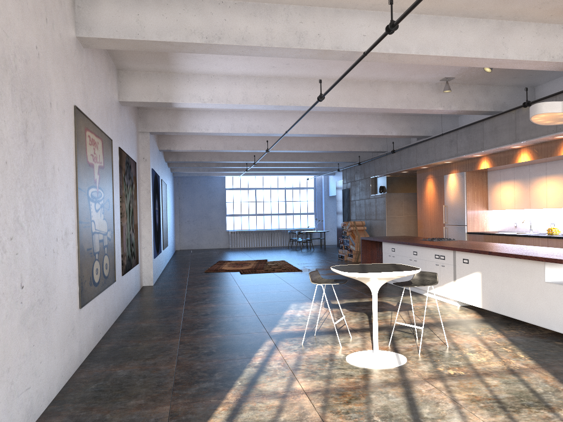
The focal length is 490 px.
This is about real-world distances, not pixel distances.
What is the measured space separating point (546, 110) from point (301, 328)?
13.3 ft

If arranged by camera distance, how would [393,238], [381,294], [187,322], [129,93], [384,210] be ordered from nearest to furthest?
1. [187,322]
2. [129,93]
3. [381,294]
4. [393,238]
5. [384,210]

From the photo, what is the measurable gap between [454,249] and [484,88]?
380 centimetres

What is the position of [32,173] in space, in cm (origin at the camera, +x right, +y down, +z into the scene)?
(-205, -36, 371)

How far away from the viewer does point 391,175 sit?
14953 mm

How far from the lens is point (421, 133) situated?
12313 millimetres

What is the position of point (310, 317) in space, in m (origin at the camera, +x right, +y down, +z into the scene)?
(0.12, 1.41, 7.15)

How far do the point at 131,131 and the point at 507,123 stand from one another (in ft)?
23.6

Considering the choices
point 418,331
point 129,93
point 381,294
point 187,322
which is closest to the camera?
point 418,331

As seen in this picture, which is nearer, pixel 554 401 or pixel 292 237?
pixel 554 401

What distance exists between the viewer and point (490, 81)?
30.3ft

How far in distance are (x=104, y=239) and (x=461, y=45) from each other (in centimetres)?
527

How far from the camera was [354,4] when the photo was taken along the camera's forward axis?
5720mm

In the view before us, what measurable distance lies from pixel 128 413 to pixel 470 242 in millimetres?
6620

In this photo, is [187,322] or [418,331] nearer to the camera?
[418,331]

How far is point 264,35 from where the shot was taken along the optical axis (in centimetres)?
562

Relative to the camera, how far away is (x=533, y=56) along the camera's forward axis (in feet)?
20.9

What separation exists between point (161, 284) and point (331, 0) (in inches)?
302

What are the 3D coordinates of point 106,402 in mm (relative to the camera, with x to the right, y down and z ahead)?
(-1600, 1484, 3993)

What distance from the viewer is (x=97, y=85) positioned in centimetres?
631

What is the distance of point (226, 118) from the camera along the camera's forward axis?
1127 cm

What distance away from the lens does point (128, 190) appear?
8931mm

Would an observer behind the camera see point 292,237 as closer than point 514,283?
No
